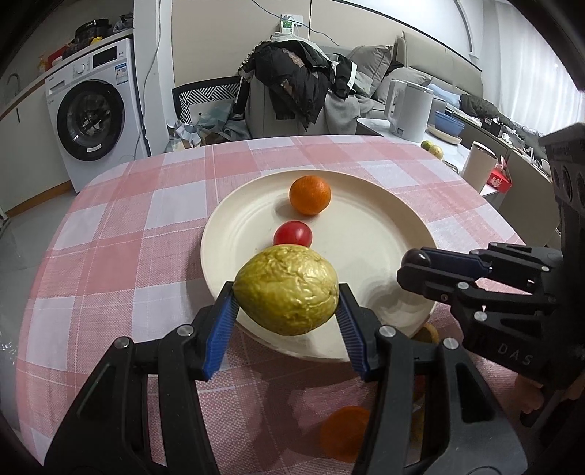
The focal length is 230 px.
How far off is the spot at (x=265, y=398) from whoever took this picture? Measure in cm. Number only. -> 12.7
Distance of the spot at (x=188, y=139) from the lens? Measure in cm. Number only. -> 122.1
Compare the spot at (x=423, y=261) with the spot at (x=352, y=240): which one is closer to the camera? -> spot at (x=423, y=261)
Give me the depth of the spot at (x=323, y=198). Measure in cm. Number only. -> 24.6
I'd like the distance from the camera to the spot at (x=312, y=357). Measure in cm. Number only. -> 12.9
